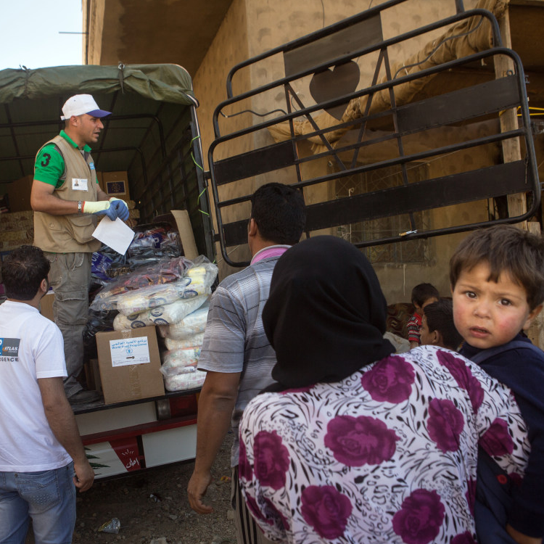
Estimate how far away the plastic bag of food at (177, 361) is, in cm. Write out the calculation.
Endpoints: (162, 363), (198, 359)
Actual size ~ 21.2 cm
Size in the image = sqrt((198 - 162)**2 + (363 - 359)**2) = 36 px
Focal length ~ 480 px
Depth = focal length * actual size / size in the image = 480 * 21.2 / 36 = 282.7 cm
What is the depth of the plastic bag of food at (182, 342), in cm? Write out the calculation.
Endpoints: (164, 344), (203, 339)
Actual size ~ 22.7 cm
Size in the image = sqrt((203 - 164)**2 + (344 - 339)**2) = 39 px
Depth = focal length * actual size / size in the image = 480 * 22.7 / 39 = 279.4 cm
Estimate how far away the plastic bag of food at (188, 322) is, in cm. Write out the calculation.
Endpoints: (160, 333), (208, 306)
Actual size ~ 32.0 cm
Size in the image = sqrt((208 - 160)**2 + (333 - 306)**2) = 55 px
Depth = focal length * actual size / size in the image = 480 * 32.0 / 55 = 279.3 cm
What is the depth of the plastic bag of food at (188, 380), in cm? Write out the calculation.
Endpoints: (164, 384), (205, 376)
Actual size ~ 23.9 cm
Size in the image = sqrt((205 - 164)**2 + (384 - 376)**2) = 42 px
Depth = focal length * actual size / size in the image = 480 * 23.9 / 42 = 273.1 cm
